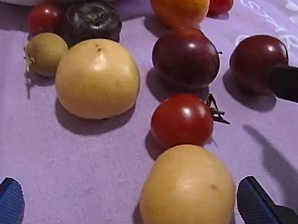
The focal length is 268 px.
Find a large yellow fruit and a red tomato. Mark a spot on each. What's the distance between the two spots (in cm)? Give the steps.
Large yellow fruit: pixel (97, 77), depth ≈ 12.7 cm
Red tomato: pixel (181, 120), depth ≈ 12.3 cm
Offset in the image plane ≈ 4.4 cm
Depth offset = 12.7 - 12.3 = 0.4 cm
Straight-line distance = √(offset in the image plane² + depth offset²) = √(4.4² + 0.4²) = 4.4 cm
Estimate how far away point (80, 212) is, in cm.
11.7
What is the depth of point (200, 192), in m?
0.097
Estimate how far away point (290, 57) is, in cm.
20.4
